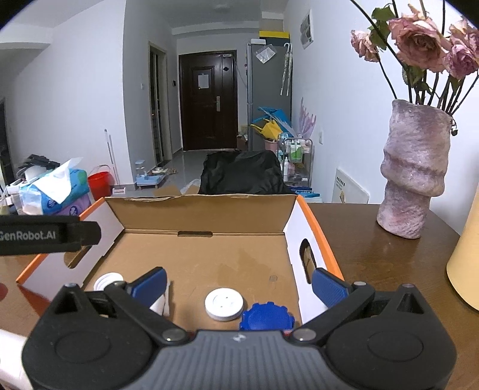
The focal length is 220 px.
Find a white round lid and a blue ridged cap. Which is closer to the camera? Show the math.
White round lid: at (224, 303), depth ~ 21.8 cm
Blue ridged cap: at (267, 316), depth ~ 19.4 cm
Compare the depths: 19.4 < 21.8
Closer: blue ridged cap
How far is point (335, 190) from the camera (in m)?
1.29
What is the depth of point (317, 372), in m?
0.04
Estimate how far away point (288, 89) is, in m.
2.42
